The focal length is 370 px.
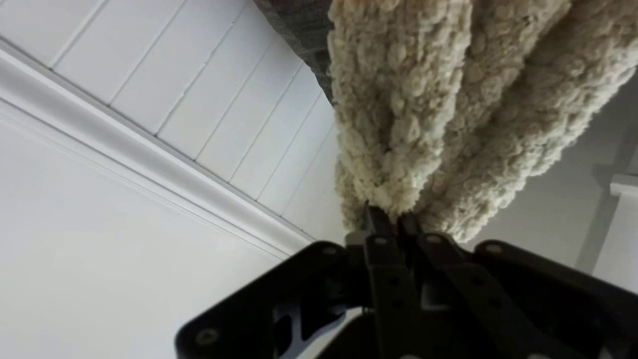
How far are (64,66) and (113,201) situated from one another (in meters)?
0.223

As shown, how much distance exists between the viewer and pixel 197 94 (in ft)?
2.213

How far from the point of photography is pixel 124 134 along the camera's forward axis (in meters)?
0.608

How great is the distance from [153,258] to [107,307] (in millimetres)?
114

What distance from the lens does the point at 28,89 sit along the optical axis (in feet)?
1.685

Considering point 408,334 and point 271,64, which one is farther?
point 271,64

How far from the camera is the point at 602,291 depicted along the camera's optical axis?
98mm

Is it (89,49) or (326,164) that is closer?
(89,49)

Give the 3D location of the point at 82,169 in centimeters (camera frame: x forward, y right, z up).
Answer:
(58.5, -38.1, 1.9)

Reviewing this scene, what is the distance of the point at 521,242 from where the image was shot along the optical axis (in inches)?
37.01

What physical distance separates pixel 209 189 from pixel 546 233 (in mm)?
818

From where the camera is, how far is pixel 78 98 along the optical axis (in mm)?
555

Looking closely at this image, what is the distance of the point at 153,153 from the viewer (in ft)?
2.120

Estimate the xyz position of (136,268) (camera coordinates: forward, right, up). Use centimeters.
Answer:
(68.9, -34.7, -16.3)

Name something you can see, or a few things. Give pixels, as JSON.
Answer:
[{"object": "towel", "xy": [398, 100]}]

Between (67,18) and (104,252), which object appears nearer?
(67,18)

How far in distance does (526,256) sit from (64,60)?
2.118 feet

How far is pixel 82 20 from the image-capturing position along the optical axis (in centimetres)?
54.2
